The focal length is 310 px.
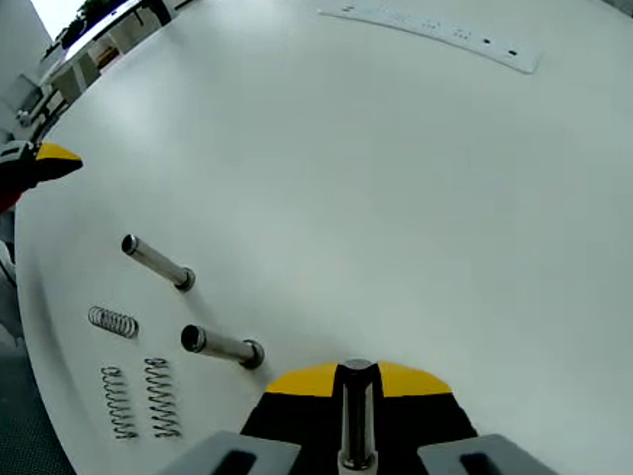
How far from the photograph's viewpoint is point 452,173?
187 mm

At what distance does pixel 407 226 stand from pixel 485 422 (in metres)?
0.123

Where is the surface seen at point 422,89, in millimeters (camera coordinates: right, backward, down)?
(89, -231, -129)

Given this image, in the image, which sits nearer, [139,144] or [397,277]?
[397,277]

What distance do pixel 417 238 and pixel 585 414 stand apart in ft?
0.505

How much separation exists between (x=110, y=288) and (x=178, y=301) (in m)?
0.082

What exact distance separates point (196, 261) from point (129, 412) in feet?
0.413

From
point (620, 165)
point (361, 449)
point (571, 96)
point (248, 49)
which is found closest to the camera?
point (361, 449)

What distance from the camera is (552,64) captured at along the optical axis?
8.63 inches

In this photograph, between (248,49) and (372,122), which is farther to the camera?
(248,49)

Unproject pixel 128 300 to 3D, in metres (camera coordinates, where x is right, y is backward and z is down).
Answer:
(-0.148, -0.203, 0.050)

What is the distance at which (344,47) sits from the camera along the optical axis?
287 millimetres

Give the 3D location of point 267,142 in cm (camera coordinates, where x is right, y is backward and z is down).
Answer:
(-4.1, -23.8, -7.6)

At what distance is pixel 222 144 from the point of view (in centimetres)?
25.2

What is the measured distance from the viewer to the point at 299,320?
16.8 centimetres

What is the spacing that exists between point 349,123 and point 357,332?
0.514 ft

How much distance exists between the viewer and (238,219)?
210 millimetres

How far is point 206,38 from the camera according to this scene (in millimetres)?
399

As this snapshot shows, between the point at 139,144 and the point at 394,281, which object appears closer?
the point at 394,281

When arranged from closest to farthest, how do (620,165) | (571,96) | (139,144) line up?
(620,165) < (571,96) < (139,144)

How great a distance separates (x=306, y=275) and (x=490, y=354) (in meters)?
0.113

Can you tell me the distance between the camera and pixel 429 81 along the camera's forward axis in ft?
0.766

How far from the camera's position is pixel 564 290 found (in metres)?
0.134
